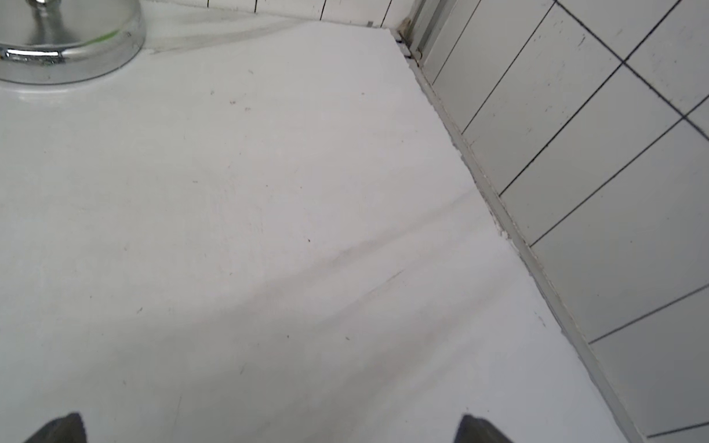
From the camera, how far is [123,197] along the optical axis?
215 millimetres

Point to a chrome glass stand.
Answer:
(39, 30)

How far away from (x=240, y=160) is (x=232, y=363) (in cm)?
13.8

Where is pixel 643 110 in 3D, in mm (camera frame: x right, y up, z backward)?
(193, 72, -319)

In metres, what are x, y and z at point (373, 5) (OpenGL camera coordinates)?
(0.017, 0.232, -0.462)

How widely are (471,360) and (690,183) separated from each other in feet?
0.593

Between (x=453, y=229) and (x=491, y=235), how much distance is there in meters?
0.034

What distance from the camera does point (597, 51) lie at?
34.7cm

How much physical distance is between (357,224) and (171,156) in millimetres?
136

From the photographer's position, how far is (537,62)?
386 mm

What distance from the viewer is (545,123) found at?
0.378 metres

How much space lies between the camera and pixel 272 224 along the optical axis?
0.812 feet

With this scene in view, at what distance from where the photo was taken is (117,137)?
0.787 feet

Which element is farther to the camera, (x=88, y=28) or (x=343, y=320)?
(x=88, y=28)

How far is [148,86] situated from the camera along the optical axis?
28.1cm

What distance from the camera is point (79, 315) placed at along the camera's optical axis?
0.167m

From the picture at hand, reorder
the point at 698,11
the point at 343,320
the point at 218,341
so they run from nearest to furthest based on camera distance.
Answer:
the point at 218,341
the point at 343,320
the point at 698,11

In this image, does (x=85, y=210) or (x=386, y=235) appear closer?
(x=85, y=210)
